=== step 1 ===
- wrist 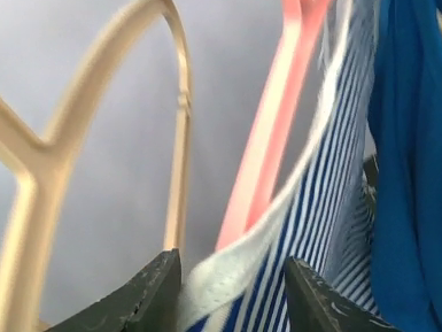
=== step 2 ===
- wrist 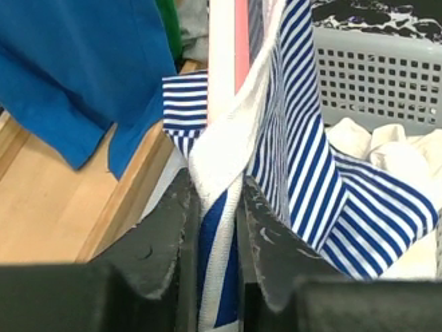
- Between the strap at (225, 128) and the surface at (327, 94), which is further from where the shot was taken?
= surface at (327, 94)
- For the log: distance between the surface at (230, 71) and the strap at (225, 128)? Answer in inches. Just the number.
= 0.6
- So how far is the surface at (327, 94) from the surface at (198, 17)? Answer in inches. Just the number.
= 7.1
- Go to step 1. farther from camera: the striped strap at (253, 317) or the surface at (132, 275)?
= surface at (132, 275)
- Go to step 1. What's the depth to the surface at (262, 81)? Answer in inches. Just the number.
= 20.3
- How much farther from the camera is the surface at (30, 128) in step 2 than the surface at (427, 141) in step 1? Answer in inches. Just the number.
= 14.3
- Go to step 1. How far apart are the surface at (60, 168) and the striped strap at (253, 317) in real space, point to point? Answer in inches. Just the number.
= 3.9
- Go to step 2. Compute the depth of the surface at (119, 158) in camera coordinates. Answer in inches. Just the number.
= 24.7
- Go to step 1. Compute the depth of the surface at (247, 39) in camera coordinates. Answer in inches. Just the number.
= 18.8
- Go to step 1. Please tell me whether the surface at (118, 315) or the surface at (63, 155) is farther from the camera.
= surface at (63, 155)
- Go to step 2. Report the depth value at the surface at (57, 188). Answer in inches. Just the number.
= 25.8
